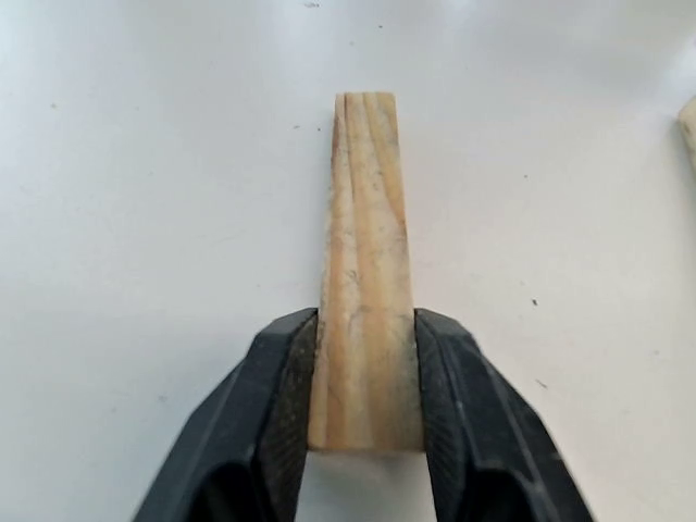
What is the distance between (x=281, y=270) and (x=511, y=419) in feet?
0.28

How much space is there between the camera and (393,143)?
12.2 cm

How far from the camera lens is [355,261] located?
10.4cm

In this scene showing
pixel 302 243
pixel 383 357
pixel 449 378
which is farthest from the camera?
pixel 302 243

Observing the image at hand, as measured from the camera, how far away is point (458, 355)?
2.75 inches

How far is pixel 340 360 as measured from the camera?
8.9 centimetres

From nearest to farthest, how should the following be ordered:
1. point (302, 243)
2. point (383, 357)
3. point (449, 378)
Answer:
point (449, 378) → point (383, 357) → point (302, 243)

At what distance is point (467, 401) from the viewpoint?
6.1 cm

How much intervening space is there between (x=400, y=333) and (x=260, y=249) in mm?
59

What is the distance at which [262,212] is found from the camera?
0.405 ft

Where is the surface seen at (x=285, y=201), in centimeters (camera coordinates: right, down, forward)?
(-2.8, -3.3, 12.8)

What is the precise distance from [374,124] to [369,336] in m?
0.09

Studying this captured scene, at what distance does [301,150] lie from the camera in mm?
138

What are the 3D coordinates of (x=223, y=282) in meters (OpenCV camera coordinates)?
(-0.045, -0.001, 0.109)

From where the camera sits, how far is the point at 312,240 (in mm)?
124

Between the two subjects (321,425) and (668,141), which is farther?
(668,141)

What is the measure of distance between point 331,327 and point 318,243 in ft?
0.14

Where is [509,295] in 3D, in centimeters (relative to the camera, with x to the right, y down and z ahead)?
(5.3, 0.3, 11.4)

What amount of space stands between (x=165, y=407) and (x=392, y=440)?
2.55 inches

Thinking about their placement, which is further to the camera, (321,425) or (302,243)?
(302,243)

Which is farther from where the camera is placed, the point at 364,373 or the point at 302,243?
the point at 302,243

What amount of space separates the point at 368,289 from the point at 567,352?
6.9 centimetres

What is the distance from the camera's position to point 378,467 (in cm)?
9.9
